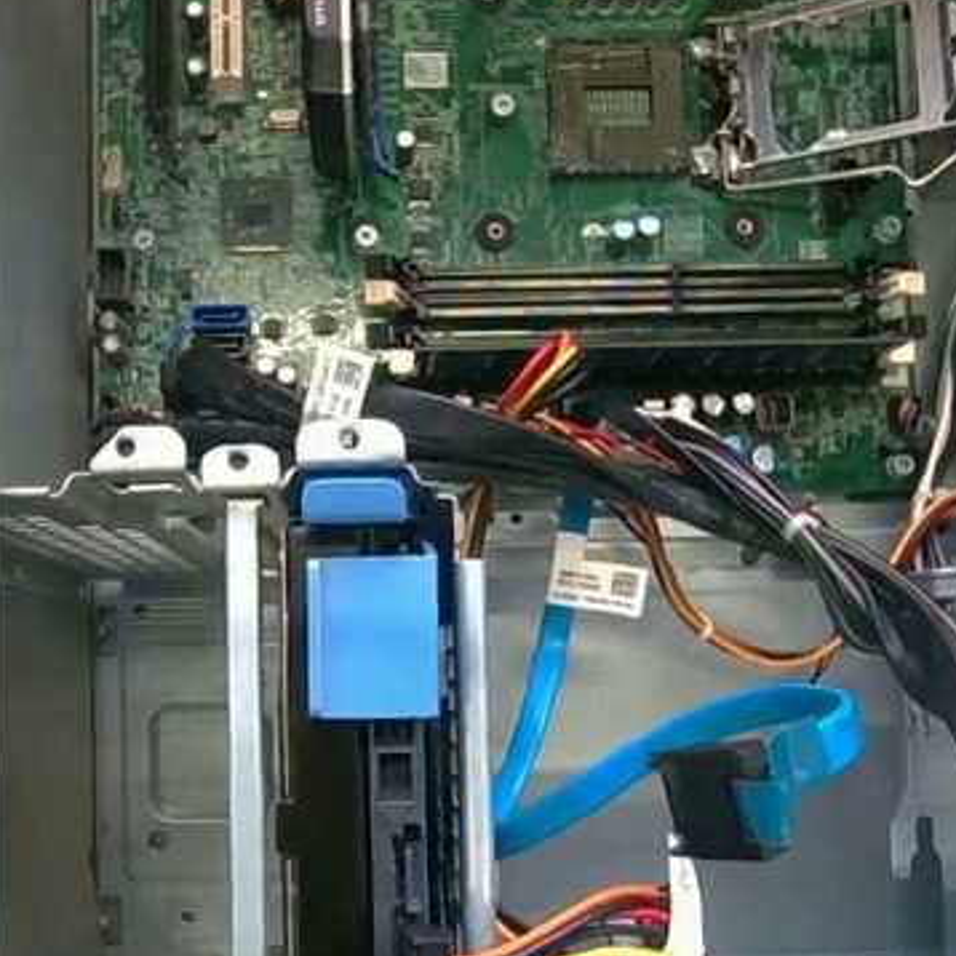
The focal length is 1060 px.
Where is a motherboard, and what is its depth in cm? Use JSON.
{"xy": [423, 164], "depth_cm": 31.9}
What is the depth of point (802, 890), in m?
0.324
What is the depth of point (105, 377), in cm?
31.3
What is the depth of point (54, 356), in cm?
26.1
